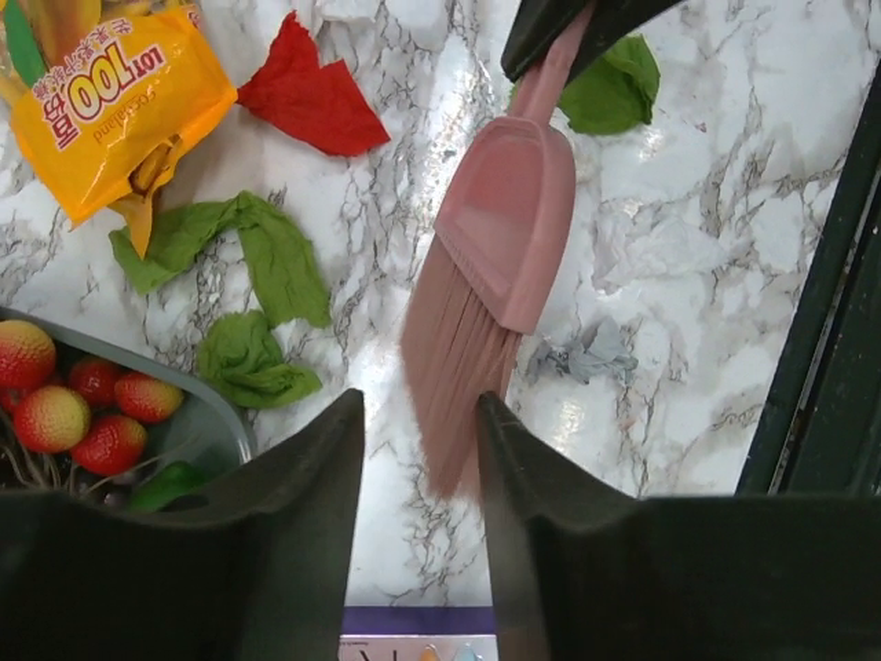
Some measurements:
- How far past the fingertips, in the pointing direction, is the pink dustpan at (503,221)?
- Projected onto the approach axis, the distance from the fingertips to the pink dustpan at (503,221) comes to 5.0cm.
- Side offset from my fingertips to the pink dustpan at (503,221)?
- Seen from the wrist camera, the pink dustpan at (503,221) is offset from the fingertips by 2.4cm right.
